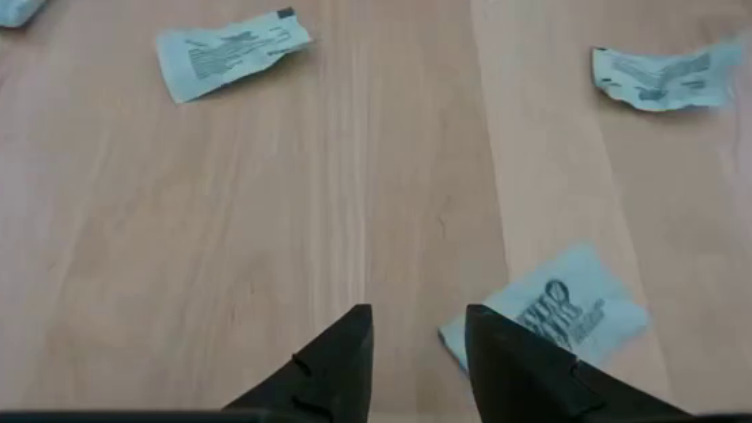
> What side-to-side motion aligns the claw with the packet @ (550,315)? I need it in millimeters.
46 mm right to line up with the packet @ (550,315).
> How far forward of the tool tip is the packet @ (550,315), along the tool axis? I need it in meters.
0.028 m more.
